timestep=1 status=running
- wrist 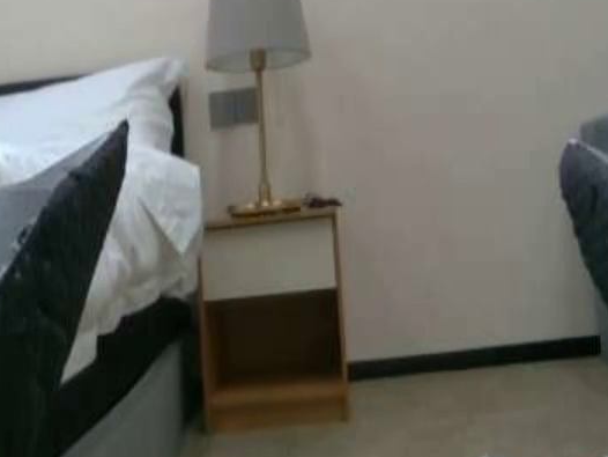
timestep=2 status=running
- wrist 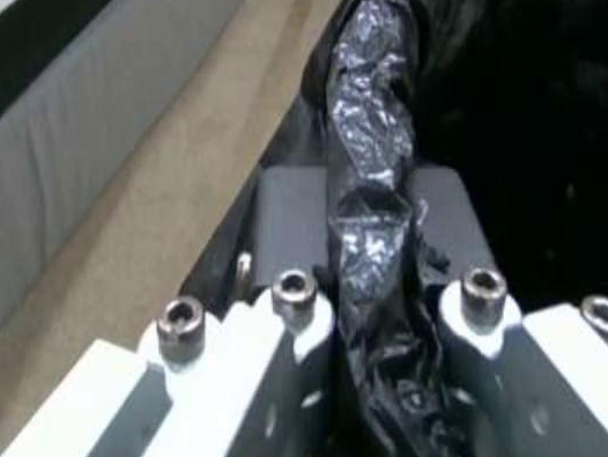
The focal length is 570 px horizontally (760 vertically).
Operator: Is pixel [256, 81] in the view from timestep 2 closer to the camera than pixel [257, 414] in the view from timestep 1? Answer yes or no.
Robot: Yes
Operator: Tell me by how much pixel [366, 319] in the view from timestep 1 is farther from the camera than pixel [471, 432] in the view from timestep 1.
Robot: ~0.47 metres
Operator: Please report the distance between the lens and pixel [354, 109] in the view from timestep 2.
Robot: ~0.12 metres
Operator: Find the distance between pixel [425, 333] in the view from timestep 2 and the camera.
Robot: ~0.10 metres
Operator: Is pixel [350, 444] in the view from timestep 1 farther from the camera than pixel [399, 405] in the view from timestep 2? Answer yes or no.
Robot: Yes
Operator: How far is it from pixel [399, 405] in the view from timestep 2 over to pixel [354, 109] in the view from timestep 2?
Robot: ~0.05 metres
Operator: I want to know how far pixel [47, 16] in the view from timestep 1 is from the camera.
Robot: ~1.93 metres
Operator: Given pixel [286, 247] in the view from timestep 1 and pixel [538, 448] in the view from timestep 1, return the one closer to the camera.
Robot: Pixel [538, 448] in the view from timestep 1
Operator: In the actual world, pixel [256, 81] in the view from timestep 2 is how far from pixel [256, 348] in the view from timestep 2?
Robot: ~0.99 metres
